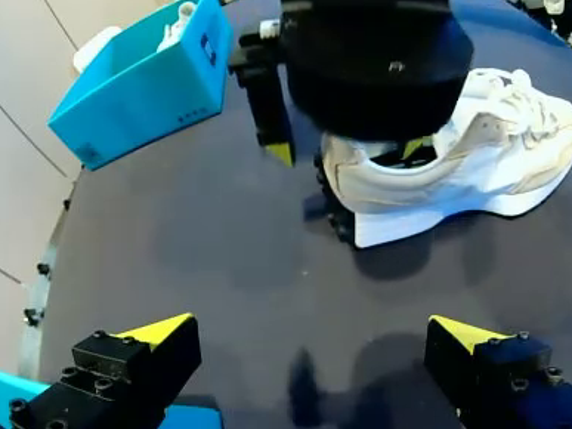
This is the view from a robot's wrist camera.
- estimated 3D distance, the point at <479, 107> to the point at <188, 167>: 36.3 centimeters
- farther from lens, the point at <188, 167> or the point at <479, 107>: the point at <188, 167>
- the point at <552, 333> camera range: 17.4 centimeters
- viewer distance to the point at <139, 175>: 45.6 centimeters
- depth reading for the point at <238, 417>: 22.8 centimeters
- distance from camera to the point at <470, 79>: 21.6 centimeters
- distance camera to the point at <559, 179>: 21.0 centimeters
